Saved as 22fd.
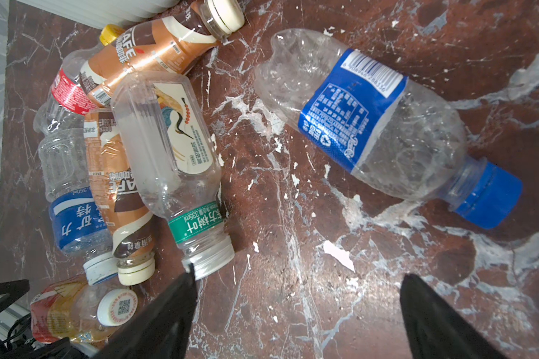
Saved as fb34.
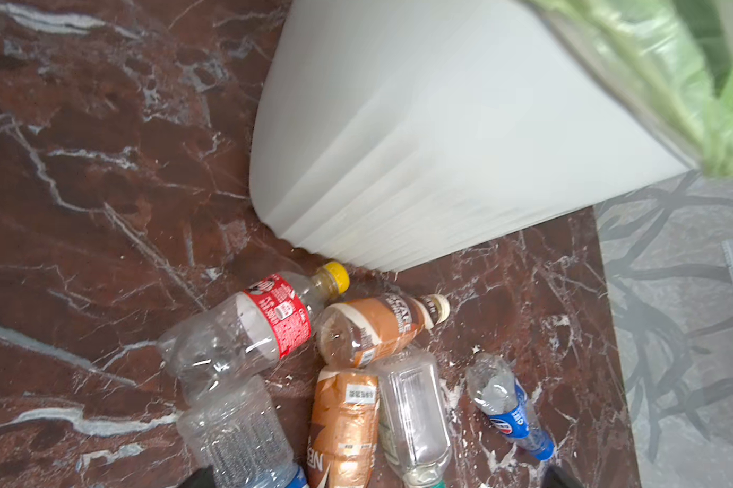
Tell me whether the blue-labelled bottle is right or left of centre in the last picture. Right
